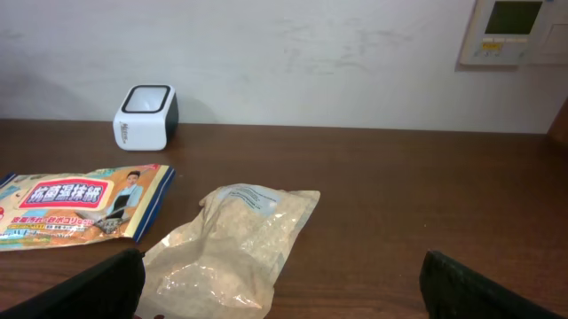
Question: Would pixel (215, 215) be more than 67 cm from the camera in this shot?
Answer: No.

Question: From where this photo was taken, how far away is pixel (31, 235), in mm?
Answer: 305

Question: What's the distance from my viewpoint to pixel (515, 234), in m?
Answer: 0.349

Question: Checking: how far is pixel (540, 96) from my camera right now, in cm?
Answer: 58.7

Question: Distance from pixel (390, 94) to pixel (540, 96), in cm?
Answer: 30.5

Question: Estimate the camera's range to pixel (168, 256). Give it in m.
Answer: 0.281

